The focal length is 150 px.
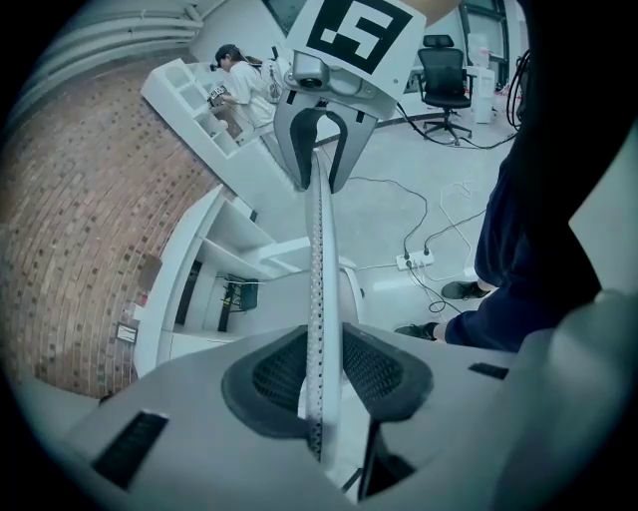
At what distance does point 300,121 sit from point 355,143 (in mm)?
64

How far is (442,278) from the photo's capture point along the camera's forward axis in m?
0.72

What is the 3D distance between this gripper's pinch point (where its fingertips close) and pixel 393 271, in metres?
0.86

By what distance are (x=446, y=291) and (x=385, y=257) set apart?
41.0cm

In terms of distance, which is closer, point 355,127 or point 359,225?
point 355,127

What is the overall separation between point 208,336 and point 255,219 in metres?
1.43

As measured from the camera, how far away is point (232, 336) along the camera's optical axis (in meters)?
0.91

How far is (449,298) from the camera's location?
2.158 ft

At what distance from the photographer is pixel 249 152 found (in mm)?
1109

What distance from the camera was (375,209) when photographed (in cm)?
112.2

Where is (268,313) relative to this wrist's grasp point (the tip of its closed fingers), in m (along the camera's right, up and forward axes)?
(-0.417, -0.420, 0.981)

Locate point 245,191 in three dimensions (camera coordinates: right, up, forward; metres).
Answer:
(-0.833, 0.687, 1.492)

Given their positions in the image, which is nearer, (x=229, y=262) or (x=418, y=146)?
(x=229, y=262)

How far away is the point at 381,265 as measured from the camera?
904 mm

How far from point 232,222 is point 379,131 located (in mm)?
2239

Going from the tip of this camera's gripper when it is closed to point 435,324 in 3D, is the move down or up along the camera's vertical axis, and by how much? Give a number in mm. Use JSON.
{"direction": "down", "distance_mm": 285}

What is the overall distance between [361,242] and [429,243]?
1.476ft

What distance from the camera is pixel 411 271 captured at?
31.85 inches

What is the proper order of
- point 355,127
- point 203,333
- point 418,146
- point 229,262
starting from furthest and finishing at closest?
point 418,146, point 229,262, point 203,333, point 355,127

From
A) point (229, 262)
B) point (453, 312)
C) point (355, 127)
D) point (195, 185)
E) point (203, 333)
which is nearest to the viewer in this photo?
point (355, 127)

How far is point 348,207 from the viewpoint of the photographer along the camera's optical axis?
4.074ft

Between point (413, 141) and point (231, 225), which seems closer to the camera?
point (231, 225)

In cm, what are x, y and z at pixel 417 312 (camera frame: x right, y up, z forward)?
(51.8, -32.2, 70.1)

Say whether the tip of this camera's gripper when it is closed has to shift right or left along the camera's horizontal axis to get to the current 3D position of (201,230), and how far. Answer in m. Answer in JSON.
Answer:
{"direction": "left", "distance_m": 0.653}

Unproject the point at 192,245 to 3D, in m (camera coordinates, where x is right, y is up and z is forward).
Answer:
(-0.657, 0.042, 0.633)

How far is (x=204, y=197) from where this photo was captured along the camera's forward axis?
842mm

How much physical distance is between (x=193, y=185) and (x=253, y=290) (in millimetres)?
1140
